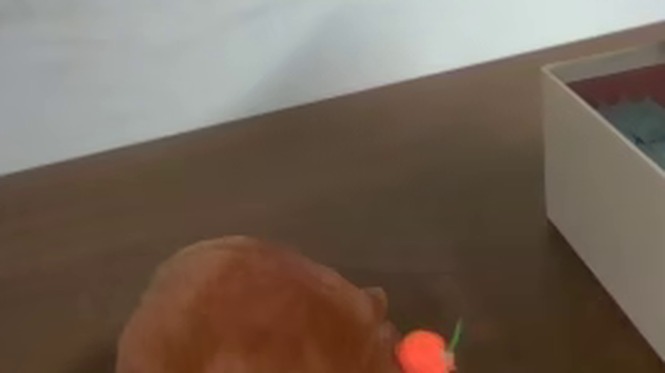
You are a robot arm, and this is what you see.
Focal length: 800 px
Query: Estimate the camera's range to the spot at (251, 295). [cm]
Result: About 29.0 cm
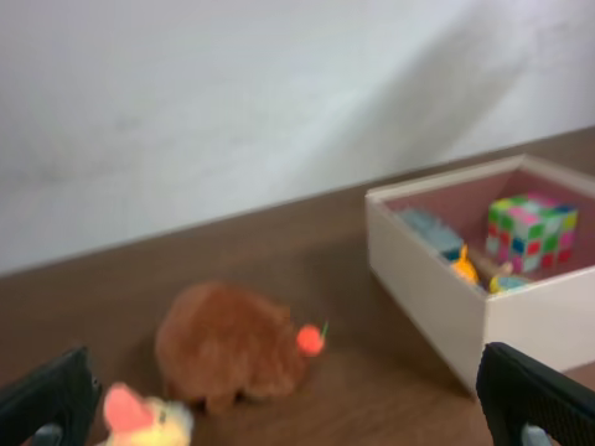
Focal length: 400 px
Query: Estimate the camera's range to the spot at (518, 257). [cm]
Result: About 40.8 cm
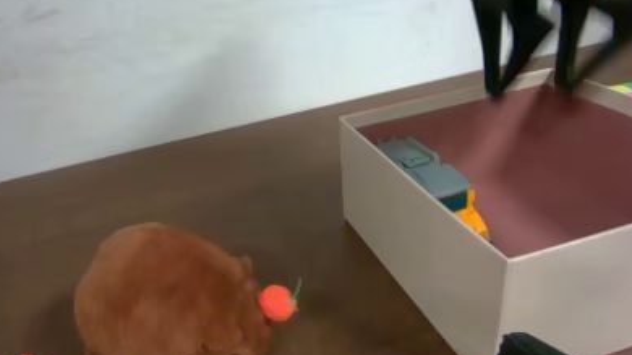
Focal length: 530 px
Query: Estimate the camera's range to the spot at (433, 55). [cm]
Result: About 70.2 cm
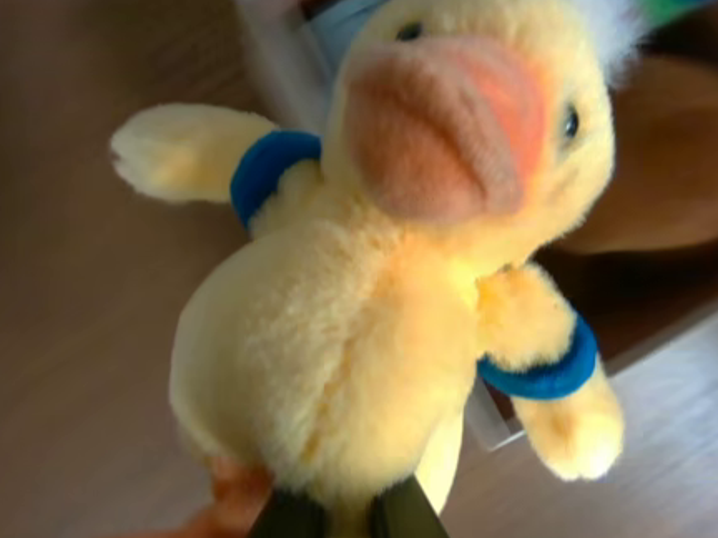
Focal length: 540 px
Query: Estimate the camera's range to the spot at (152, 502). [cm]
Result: About 27.8 cm
